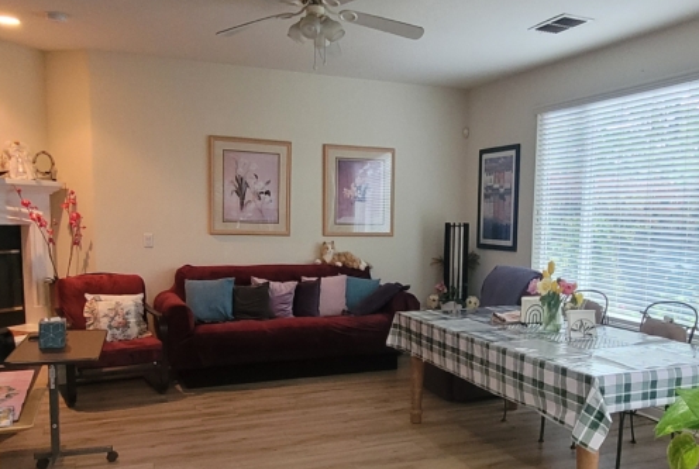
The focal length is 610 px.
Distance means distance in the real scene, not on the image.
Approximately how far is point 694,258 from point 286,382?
120 inches

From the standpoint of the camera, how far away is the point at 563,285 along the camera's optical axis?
3.07 metres

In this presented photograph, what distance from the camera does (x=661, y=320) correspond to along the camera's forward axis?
10.8 ft

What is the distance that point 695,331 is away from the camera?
3.16m

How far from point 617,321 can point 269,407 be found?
258cm

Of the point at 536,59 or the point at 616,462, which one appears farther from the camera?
the point at 536,59

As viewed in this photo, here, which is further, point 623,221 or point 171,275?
point 171,275

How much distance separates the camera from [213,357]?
453 cm

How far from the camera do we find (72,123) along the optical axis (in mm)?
5205

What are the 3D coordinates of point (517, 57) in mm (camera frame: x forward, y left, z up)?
(4948, -1371, 1370)

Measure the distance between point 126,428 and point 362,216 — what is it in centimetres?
304

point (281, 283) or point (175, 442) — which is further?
point (281, 283)

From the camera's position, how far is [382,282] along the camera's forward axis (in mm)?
5871

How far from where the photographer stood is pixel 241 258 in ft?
18.4

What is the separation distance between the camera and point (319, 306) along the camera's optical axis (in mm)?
5324

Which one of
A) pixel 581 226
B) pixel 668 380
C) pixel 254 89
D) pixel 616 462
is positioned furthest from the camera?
pixel 254 89

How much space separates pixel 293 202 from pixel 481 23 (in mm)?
2394

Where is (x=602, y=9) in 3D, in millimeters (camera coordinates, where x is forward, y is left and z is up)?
(3737, -1547, 1327)

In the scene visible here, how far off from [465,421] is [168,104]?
354 centimetres

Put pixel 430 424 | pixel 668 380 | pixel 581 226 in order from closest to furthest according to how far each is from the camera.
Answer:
1. pixel 668 380
2. pixel 430 424
3. pixel 581 226

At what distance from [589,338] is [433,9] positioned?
2.23 m

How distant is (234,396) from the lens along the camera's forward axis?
14.3 feet

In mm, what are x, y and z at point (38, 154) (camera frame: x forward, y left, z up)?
(5188, 2423, 582)
